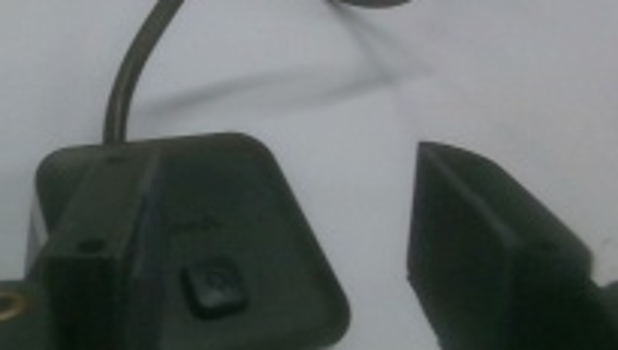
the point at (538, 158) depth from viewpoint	307 millimetres.
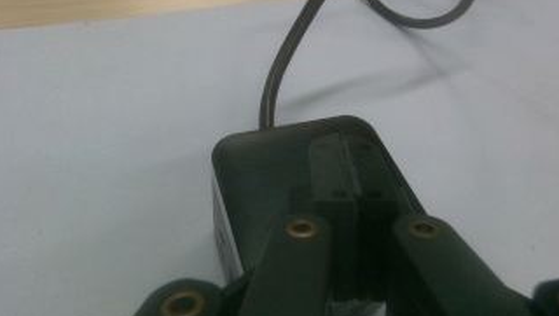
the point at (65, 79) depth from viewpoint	210 millimetres.
